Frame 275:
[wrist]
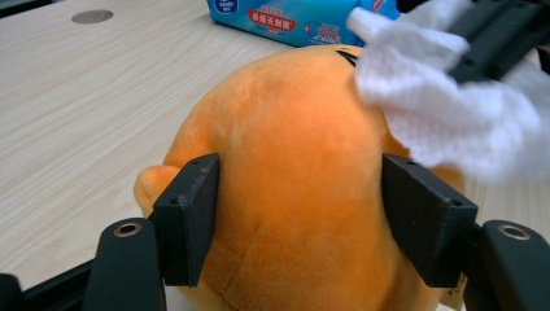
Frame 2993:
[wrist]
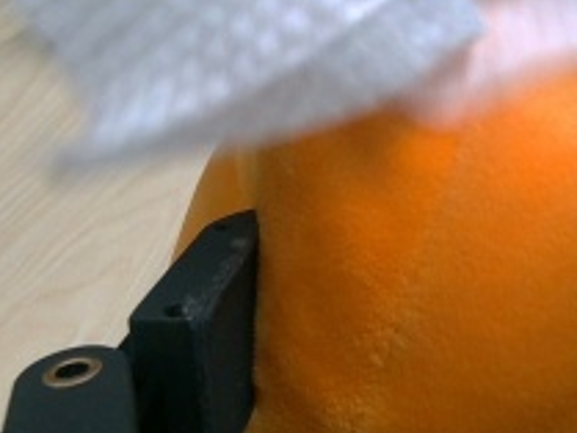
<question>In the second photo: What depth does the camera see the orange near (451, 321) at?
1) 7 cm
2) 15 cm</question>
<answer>1</answer>
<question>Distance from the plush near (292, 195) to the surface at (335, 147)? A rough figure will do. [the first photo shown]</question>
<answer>2 cm</answer>
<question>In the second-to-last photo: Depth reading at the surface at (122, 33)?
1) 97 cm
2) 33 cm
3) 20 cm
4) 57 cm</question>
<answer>2</answer>
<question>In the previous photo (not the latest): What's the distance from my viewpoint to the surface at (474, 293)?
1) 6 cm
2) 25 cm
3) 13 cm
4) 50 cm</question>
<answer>1</answer>
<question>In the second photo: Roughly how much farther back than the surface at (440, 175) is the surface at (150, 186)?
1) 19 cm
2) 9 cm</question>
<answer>1</answer>
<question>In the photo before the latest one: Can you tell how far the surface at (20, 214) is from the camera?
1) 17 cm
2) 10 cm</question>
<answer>1</answer>
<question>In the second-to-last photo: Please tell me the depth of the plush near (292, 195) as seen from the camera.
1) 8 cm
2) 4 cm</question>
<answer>1</answer>
